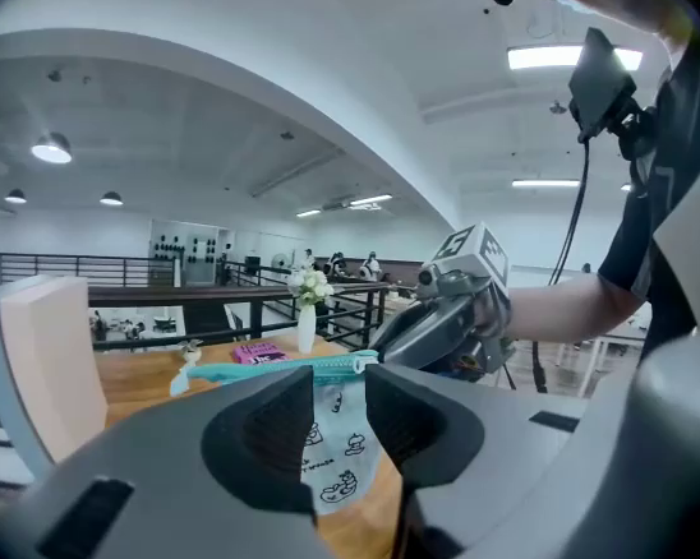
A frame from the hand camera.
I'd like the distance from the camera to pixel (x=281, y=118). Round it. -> about 2.3 meters
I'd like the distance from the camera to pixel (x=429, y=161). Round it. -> about 2.5 meters
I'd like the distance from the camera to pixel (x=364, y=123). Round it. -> about 1.3 meters
